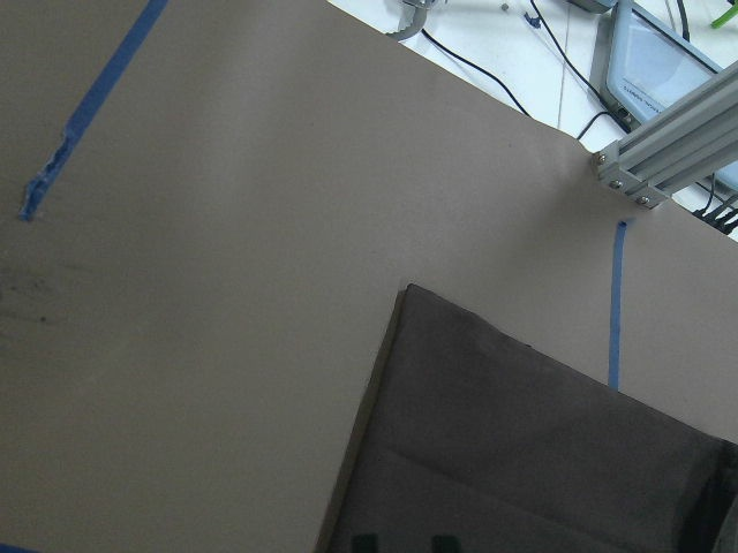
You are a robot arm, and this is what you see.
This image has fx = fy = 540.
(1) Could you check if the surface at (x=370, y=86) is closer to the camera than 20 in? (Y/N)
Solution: Y
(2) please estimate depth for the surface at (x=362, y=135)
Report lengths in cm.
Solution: Approximately 38.3 cm.
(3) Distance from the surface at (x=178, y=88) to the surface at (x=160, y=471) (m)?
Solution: 0.227 m or so.
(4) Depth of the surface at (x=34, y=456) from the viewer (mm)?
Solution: Roughly 242 mm.
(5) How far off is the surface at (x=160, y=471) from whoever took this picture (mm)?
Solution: Looks like 261 mm.
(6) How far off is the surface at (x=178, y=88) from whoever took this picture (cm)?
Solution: That's 33.5 cm.
